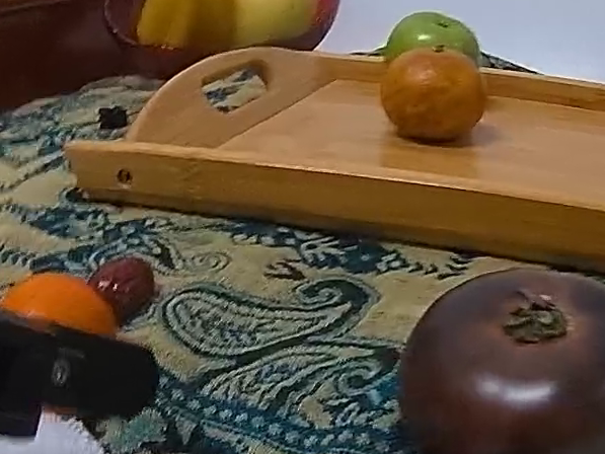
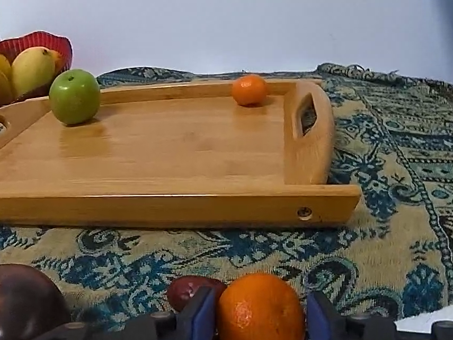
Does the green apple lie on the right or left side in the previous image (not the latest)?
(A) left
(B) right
(B)
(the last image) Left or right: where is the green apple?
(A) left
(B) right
(A)
